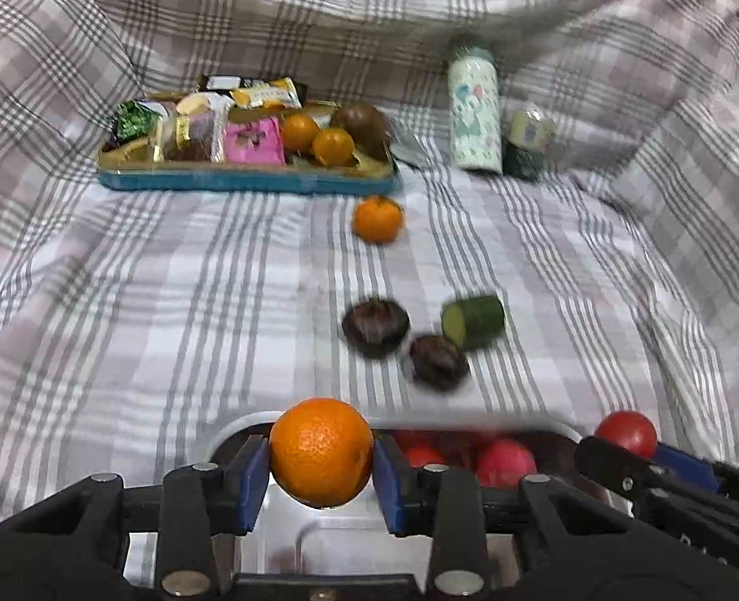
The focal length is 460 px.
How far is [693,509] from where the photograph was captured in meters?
0.110

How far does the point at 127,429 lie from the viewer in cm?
23.0

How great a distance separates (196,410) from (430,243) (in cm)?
26.1

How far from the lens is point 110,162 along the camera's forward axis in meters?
0.391

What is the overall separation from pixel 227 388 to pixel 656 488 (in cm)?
23.2

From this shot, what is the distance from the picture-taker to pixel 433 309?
1.174 ft

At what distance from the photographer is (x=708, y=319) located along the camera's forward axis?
16.59 inches

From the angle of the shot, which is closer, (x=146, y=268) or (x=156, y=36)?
(x=146, y=268)

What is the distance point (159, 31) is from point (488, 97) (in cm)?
43.2

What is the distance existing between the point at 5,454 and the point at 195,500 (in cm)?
20.6

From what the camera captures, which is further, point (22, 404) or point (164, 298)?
point (164, 298)

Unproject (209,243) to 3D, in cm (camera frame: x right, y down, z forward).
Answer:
(-13.0, -4.9, 36.4)

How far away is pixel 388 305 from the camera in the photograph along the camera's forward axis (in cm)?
31.2

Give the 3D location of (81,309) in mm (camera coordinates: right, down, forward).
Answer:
(-197, 3, 275)

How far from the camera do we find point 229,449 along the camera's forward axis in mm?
234

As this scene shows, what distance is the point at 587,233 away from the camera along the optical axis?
0.517 m
